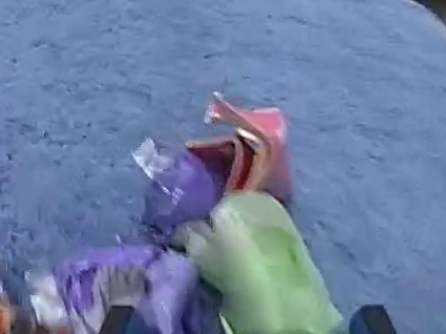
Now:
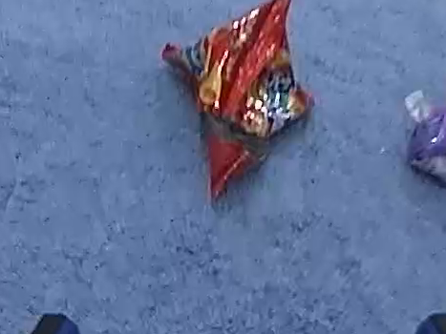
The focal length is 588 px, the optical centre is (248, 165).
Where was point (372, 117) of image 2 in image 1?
[103, 189]
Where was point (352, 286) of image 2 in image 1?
out of view
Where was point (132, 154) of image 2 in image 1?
out of view
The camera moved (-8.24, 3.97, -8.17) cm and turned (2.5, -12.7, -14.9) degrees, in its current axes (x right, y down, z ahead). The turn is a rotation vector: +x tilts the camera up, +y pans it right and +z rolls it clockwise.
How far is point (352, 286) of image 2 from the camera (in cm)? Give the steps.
In image 1: out of view, so can't triangulate
Estimated depth ≈ 24.8 cm
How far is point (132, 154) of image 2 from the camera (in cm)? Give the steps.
In image 1: out of view, so can't triangulate
Estimated depth ≈ 26.4 cm
